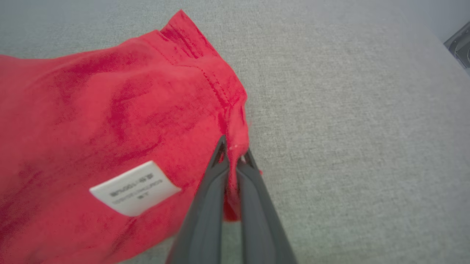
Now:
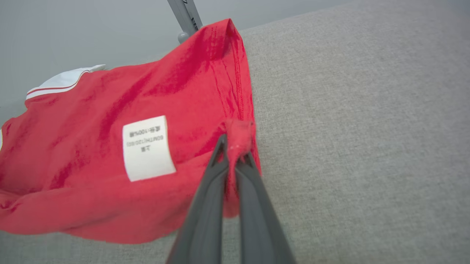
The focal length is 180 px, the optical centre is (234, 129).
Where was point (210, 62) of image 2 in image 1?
moved
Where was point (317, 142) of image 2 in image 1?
[268, 139]
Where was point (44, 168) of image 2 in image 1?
out of view
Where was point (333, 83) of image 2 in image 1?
[294, 70]
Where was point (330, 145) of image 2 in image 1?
[282, 144]
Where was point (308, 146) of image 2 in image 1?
[257, 144]
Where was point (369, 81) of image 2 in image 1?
[333, 73]
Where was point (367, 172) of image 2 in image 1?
[320, 182]
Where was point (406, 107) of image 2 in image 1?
[368, 108]
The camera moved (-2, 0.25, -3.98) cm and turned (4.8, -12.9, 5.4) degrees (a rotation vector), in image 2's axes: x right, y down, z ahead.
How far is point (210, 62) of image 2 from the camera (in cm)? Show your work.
In image 1: it moved, so can't triangulate
Depth by eye ≈ 23.1 cm
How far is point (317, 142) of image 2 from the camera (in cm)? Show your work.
In image 1: (268, 139)
Lens distortion: small
Corrected for the turn = (268, 139) rotated by (-4.8, 12.9, -5.4) degrees = (315, 150)
Parallax in y = 150 - 142 = 8 px, too small to triangulate
Depth by eye ≈ 15.5 cm
